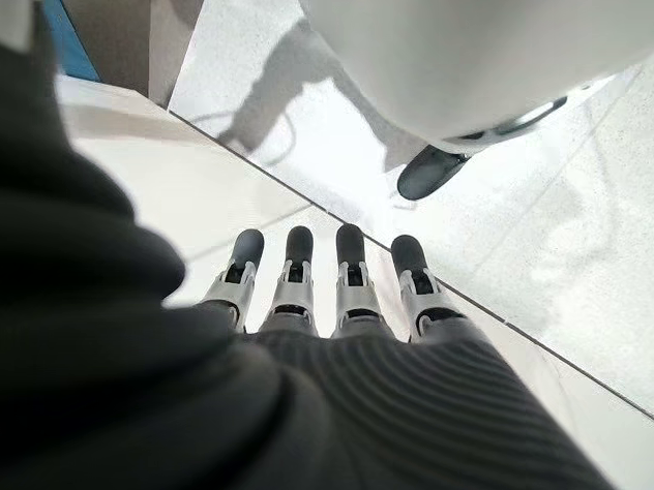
**Question:** How far does the camera sit from the spot at pixel 280,60?
**Answer:** 57.4 centimetres

**Question:** Estimate depth: the spot at pixel 66,104.
**Answer:** 37.0 centimetres

**Question:** Give me the range from the camera to the spot at pixel 653,340.
**Answer:** 53.9 centimetres

